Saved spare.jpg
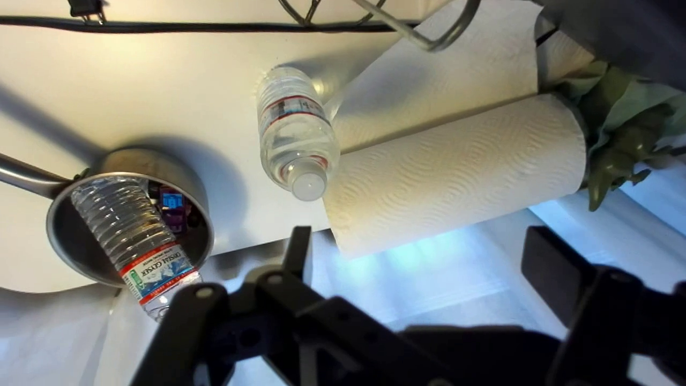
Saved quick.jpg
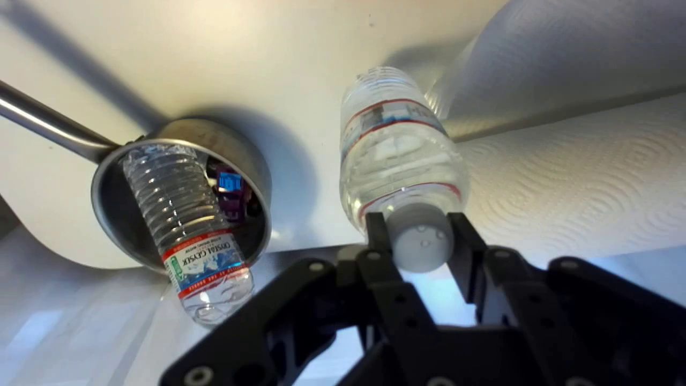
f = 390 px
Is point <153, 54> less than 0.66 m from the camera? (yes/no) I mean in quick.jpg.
yes
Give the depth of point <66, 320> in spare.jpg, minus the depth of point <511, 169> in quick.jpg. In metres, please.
0.190
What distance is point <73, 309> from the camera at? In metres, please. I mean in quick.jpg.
0.466
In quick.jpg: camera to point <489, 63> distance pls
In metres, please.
0.342
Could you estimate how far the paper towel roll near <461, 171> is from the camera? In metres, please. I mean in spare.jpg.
0.422
